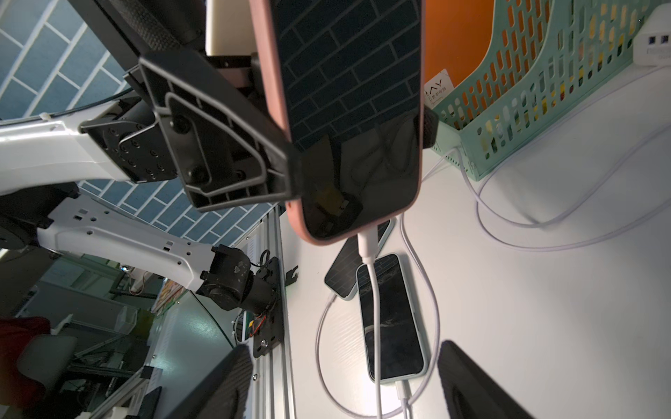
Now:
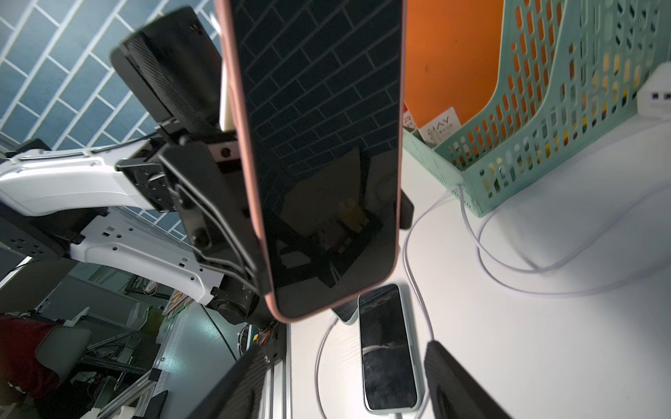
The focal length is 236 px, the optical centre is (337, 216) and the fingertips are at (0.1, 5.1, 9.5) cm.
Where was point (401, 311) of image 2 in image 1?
[402, 280]
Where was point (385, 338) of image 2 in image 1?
[386, 311]
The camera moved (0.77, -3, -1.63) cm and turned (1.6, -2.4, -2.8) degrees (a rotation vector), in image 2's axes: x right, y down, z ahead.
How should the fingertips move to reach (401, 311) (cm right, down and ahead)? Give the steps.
Same point in image 1: (402, 280)
Lens distortion: small, but non-square pixels can throw off triangulation
Depth: about 33.5 cm
Right of the camera: about 9.0 cm
Down from the camera: about 12.6 cm
From the fingertips = (right, down, depth) - fingertips = (9.0, 12.6, 33.5) - (0.1, 5.1, 9.5) = (8.9, 7.5, 24.0) cm
Between the fingers? no
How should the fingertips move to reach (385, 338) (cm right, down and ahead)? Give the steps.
Same point in image 1: (386, 311)
Lens distortion: small, but non-square pixels can throw off triangulation
Depth: about 32.6 cm
Right of the camera: about 6.5 cm
Down from the camera: about 15.7 cm
From the fingertips = (right, down, depth) - fingertips = (6.5, 15.7, 32.6) - (0.1, 5.1, 9.5) = (6.4, 10.6, 23.1) cm
Between the fingers? no
